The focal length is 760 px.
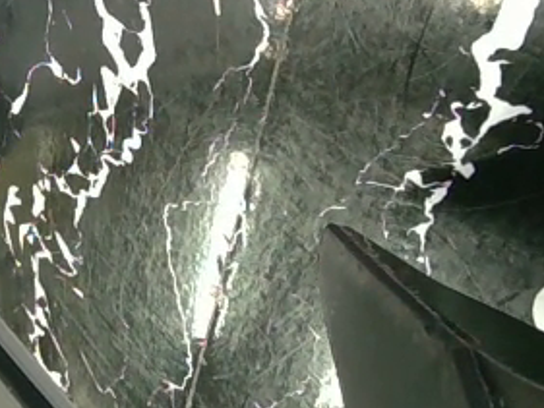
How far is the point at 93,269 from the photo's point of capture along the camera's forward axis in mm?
257

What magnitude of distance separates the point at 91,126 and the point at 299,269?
3.19 inches

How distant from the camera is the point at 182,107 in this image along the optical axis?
7.58 inches

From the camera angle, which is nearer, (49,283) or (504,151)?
(504,151)

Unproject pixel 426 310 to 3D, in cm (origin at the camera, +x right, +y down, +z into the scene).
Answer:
(1.9, 1.4, 10.3)

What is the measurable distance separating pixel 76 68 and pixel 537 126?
135 millimetres

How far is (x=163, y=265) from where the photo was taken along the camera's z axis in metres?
0.23

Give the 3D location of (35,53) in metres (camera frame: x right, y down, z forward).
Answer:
(-0.075, -0.048, 0.231)

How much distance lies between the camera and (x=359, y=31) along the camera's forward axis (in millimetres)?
149

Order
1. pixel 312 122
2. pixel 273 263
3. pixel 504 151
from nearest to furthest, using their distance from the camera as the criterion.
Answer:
1. pixel 504 151
2. pixel 312 122
3. pixel 273 263

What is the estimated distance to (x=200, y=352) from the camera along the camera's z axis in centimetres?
23.1

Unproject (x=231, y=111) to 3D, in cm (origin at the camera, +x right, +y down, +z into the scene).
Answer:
(-1.0, -2.2, 18.2)

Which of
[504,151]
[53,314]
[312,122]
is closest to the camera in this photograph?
[504,151]

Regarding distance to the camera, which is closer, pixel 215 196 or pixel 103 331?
pixel 215 196

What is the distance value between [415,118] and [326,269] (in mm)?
33

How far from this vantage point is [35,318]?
30.5 cm

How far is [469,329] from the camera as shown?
9.7 cm

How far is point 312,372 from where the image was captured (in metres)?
0.20

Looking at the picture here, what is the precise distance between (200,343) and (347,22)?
116mm

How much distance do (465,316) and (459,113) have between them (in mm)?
52

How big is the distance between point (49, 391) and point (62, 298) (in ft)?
0.23

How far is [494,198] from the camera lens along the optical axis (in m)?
0.14

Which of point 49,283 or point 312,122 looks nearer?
point 312,122
